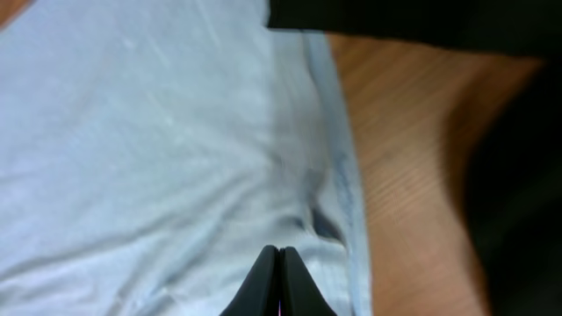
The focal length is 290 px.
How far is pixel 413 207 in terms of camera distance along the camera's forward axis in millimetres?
170

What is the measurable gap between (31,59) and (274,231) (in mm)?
174

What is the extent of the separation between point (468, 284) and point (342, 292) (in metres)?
0.09

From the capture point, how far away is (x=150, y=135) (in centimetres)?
16.9

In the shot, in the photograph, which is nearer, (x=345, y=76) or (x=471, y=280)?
(x=345, y=76)

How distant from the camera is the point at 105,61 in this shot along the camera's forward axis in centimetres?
15.3

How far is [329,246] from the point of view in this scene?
18.9cm

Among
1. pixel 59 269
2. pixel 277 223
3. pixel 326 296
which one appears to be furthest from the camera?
pixel 59 269

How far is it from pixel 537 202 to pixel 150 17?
20.6 cm

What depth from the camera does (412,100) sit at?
0.471 feet

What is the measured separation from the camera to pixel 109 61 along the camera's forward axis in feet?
0.50

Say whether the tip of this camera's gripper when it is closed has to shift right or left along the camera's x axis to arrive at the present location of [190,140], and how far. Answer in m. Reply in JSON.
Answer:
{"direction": "left", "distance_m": 0.052}

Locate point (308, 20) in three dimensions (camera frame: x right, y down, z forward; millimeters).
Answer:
(14, -63, 132)

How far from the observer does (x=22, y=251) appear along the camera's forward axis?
9.01 inches

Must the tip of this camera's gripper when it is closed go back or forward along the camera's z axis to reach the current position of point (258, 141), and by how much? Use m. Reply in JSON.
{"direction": "forward", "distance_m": 0.068}

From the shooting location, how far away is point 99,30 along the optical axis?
0.480 feet

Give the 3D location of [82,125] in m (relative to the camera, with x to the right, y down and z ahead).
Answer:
(-0.119, -0.019, 0.172)

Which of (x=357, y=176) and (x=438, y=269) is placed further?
(x=438, y=269)

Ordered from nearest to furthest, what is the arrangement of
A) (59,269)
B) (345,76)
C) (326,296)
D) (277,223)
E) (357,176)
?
1. (345,76)
2. (357,176)
3. (277,223)
4. (326,296)
5. (59,269)

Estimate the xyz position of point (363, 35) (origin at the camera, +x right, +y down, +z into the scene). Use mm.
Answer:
(40, -57, 132)

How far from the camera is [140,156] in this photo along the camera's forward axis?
6.95 inches

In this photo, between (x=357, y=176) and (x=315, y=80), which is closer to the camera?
(x=315, y=80)

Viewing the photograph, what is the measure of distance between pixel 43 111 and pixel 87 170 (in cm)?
4.3

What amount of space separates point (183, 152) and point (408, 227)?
14.6cm

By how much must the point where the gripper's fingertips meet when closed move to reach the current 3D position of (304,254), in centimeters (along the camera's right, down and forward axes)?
(1.8, 3.2, 10.0)

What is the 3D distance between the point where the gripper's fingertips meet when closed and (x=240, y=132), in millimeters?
86

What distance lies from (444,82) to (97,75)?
0.18m
